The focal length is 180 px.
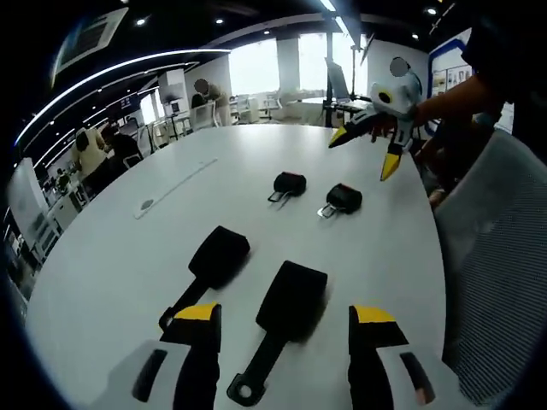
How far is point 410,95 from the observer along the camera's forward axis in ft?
0.62

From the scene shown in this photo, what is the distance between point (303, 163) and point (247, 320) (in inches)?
14.33

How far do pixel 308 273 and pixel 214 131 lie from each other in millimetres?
902

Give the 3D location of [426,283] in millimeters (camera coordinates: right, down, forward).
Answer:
(192, 84, 168)

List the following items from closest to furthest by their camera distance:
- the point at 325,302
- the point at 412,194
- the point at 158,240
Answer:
the point at 325,302 < the point at 158,240 < the point at 412,194

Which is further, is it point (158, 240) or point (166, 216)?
point (166, 216)

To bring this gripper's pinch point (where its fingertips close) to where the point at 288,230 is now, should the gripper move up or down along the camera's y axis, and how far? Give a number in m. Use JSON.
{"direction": "up", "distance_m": 0.042}

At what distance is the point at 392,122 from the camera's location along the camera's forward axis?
27.0cm

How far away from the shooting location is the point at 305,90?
10.312ft

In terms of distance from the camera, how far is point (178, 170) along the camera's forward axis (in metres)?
0.48

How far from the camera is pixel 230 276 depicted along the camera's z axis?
0.21 m

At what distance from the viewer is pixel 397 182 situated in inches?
13.46

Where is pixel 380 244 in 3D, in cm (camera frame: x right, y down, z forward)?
(14.1, 3.6, 22.6)

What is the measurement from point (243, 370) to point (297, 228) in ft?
0.66

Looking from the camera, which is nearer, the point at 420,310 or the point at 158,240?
the point at 420,310

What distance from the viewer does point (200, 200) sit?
1.125 ft

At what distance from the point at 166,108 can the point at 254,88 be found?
88.92 inches

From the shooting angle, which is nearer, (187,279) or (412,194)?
(187,279)

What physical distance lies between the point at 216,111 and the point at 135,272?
3.18m

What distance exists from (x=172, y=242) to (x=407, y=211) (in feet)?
1.36

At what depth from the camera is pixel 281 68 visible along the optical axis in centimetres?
303.8

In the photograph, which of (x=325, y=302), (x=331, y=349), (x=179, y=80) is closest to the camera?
(x=331, y=349)

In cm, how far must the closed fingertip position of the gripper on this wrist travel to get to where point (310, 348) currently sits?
7.7

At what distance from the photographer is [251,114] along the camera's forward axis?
132.20 inches

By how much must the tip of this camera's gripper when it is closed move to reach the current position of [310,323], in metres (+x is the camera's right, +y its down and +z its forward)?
(0.027, 0.048, 0.046)

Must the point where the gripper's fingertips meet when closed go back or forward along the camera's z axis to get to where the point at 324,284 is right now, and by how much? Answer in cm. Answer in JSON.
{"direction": "forward", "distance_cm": 5.0}

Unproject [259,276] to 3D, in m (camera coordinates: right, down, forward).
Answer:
(-0.026, 0.069, 0.209)
